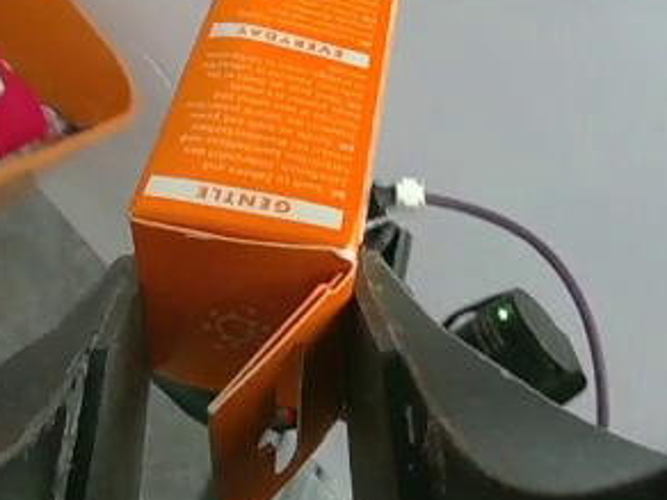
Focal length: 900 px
The real-world distance between pixel (270, 215) and pixel (515, 131) is approximately thirty inches.
Comparing how far pixel (270, 215) and pixel (35, 202) are from the camera, the nearer is pixel (270, 215).
The camera depth at pixel (298, 218) is five inches.
From pixel (263, 206) to pixel (355, 113) it is one inch.
In camera coordinates, pixel (515, 131) has a depth of thirty-three inches.
From the viewpoint of this photo, pixel (263, 206) is five inches away.
